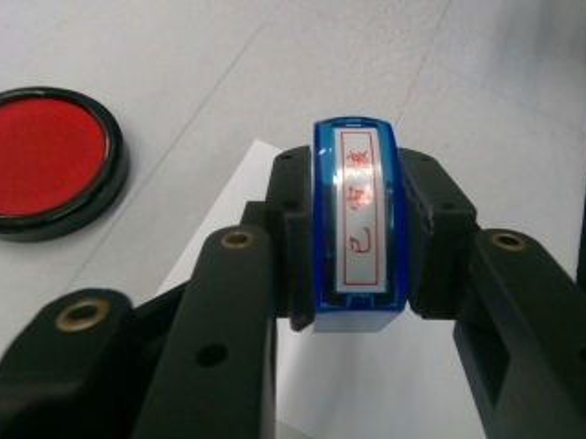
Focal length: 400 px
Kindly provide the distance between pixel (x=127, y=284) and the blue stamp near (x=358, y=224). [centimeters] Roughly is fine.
About 12 cm, straight-line.
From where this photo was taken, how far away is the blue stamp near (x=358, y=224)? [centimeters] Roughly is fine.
Maybe 8 cm.
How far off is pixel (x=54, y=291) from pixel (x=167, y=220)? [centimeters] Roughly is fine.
Close to 5 cm.
